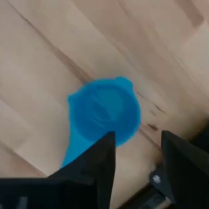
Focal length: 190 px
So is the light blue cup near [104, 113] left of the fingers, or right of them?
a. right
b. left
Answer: b
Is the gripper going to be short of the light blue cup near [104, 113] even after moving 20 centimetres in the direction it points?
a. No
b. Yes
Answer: a
